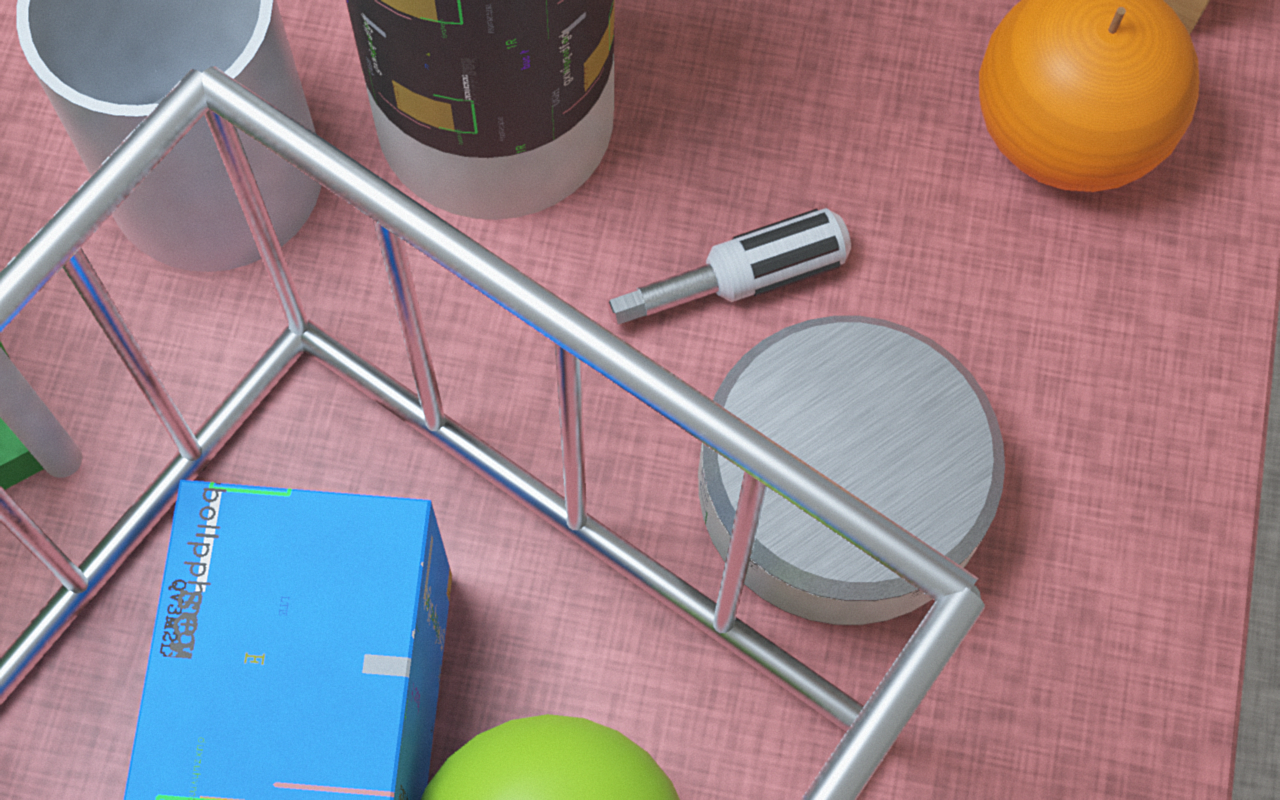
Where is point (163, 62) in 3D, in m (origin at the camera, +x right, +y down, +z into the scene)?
(-0.147, -0.104, 0.577)

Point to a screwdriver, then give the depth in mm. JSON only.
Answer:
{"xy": [747, 265], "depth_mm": 559}

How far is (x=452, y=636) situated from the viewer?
53.4 cm

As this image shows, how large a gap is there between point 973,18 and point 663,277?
139mm

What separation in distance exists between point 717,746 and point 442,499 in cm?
10.8

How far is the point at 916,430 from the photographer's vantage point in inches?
20.55

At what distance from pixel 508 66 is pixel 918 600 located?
0.610 feet

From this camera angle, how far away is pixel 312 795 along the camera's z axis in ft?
1.467

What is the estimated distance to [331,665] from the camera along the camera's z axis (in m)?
0.459

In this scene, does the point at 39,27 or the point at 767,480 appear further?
the point at 39,27

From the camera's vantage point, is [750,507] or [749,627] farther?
[749,627]

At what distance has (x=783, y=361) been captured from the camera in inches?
20.83

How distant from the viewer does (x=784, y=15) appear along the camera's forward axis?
612 millimetres

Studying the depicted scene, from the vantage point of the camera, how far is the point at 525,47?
0.495 metres

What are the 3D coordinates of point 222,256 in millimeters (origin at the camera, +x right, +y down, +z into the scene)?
(-127, -44, 566)

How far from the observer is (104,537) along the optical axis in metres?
0.534

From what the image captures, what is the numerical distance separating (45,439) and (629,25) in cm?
22.8

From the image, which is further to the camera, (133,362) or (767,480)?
(133,362)
